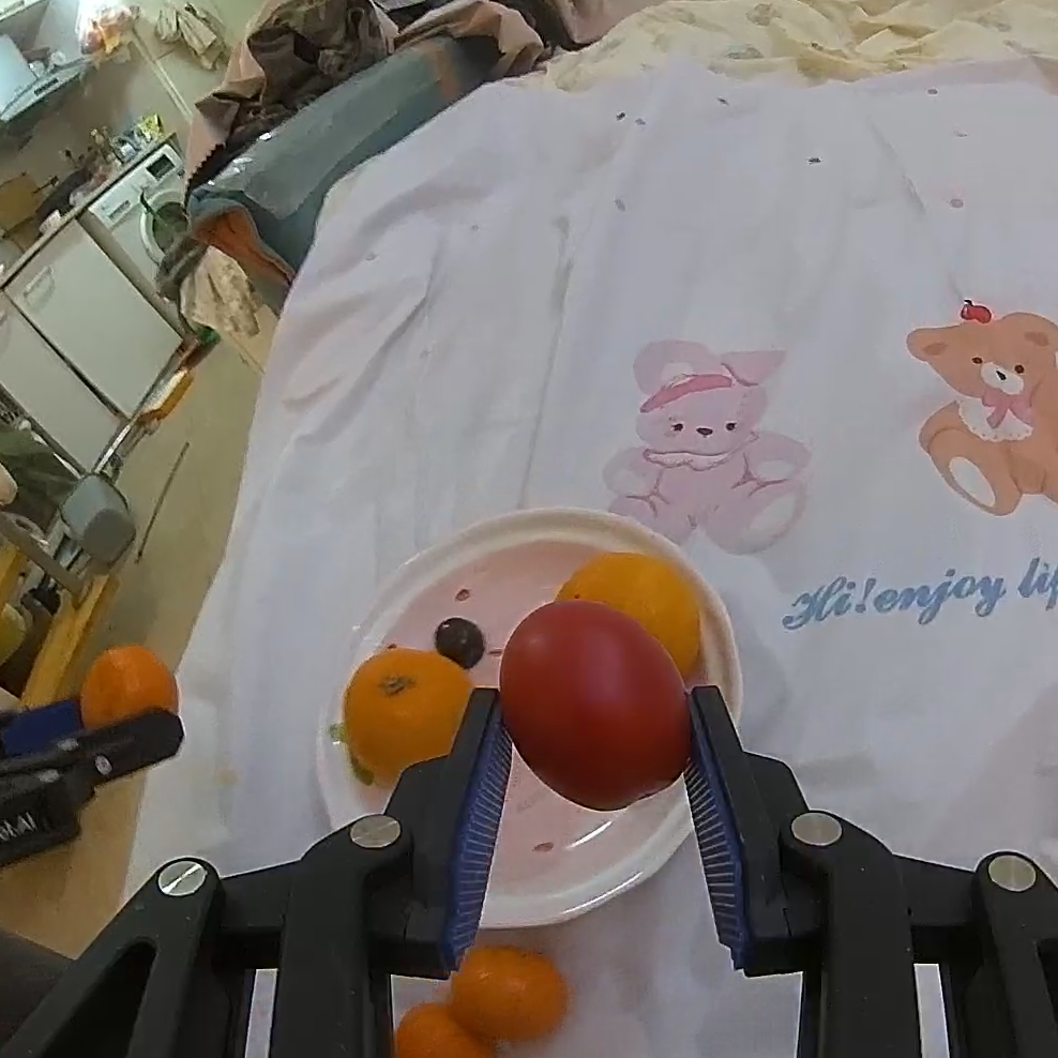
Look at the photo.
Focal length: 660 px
Is a finger opening of 0.5 inches too small for the red tomato at (595,699)? True or false?
true

relative to the plate at (565,859), is the red tomato at (595,699) down or up in the photo
up

Does moving the dark berry to where the red tomato at (595,699) is mean moving it farther from the camera or closer to the camera?
closer

Which is it for the red tomato at (595,699) to reach the plate at (565,859): farther from the camera, or closer to it?
farther

Is the dark berry located up or down from the plate at (565,859), as seen in the picture?
up

